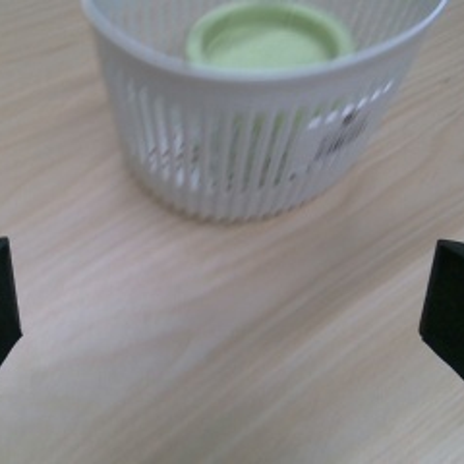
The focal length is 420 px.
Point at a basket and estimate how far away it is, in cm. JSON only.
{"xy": [240, 140], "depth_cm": 17.4}
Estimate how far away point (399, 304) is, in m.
0.205
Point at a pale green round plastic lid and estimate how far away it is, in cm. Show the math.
Location: (250, 35)
Endpoints: (188, 35), (350, 35)
Apparent span = 350 - 188 = 162 px
Actual span: about 9.0 cm
Distance from the camera = focal length * actual span / apparent span = 420 * 9.0 / 162 = 23.3 cm
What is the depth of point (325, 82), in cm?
15.3
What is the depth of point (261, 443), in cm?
17.3
